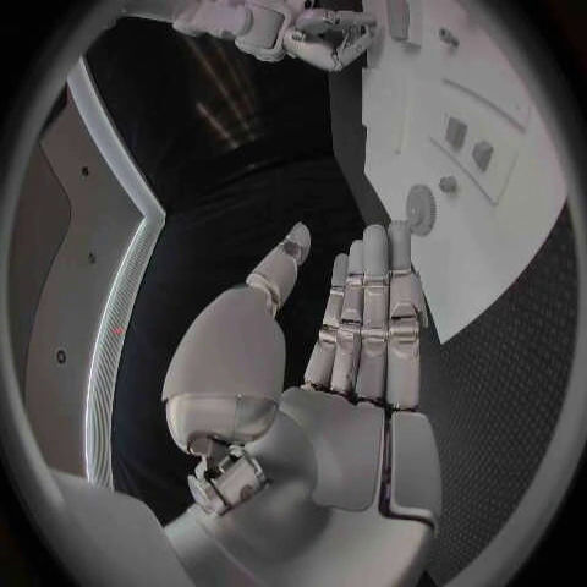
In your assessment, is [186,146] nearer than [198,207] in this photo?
Yes

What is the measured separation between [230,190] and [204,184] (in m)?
0.230

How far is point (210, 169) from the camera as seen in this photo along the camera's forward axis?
90.3 centimetres

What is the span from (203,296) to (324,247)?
0.580 m

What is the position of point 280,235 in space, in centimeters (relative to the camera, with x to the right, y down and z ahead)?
(-6.7, -20.6, 70.8)

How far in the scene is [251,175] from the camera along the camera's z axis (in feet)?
3.128

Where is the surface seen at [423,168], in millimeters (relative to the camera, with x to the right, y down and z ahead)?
(160, -128, 152)

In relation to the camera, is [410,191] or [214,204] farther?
[214,204]

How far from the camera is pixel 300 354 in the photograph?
0.543 meters

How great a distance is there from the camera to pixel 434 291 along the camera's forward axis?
0.575 feet

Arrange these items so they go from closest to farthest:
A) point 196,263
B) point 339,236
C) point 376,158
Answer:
1. point 376,158
2. point 339,236
3. point 196,263

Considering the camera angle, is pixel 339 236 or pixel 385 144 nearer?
pixel 385 144

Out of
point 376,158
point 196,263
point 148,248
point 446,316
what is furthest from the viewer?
point 148,248

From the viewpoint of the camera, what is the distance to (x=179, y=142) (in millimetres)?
737

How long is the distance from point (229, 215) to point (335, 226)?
0.605 meters

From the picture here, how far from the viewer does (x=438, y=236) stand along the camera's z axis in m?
0.156

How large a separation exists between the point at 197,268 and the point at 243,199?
403 millimetres

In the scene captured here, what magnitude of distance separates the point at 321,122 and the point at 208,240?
804 mm

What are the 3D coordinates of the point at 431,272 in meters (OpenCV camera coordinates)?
(0.176, -0.024, 0.178)

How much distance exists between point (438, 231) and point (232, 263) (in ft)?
2.439

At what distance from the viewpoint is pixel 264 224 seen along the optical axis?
2.476 feet

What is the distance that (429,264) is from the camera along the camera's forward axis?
0.178 meters

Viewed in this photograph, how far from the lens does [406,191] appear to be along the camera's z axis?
19.7 centimetres
